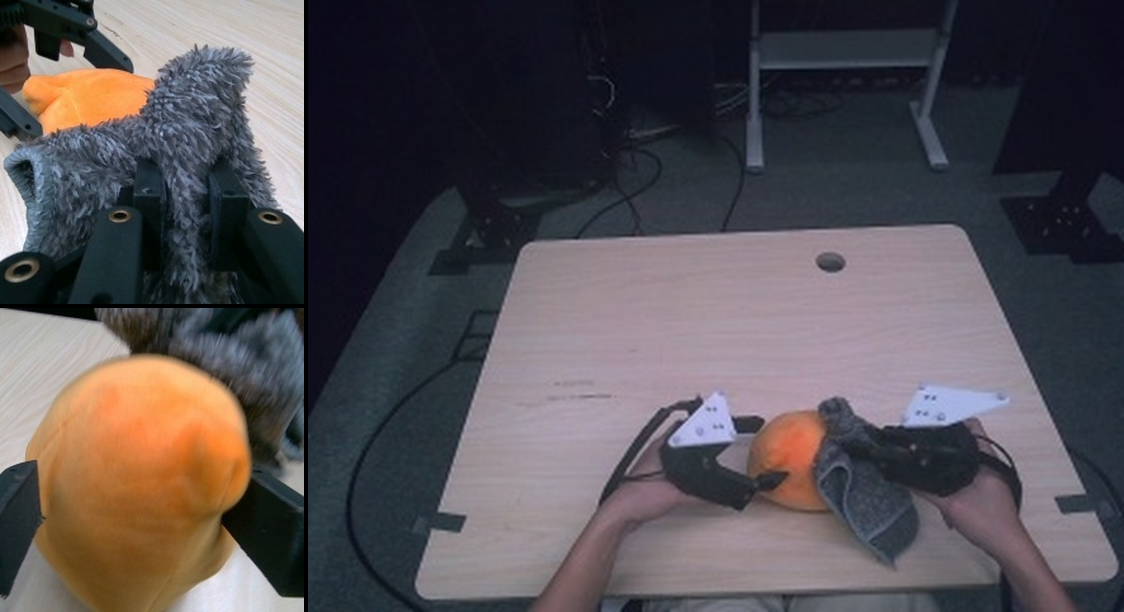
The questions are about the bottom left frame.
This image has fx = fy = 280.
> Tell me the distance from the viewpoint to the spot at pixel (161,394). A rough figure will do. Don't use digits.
one hundred millimetres
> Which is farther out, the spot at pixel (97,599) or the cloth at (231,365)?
the cloth at (231,365)
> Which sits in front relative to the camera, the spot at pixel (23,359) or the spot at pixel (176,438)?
the spot at pixel (176,438)
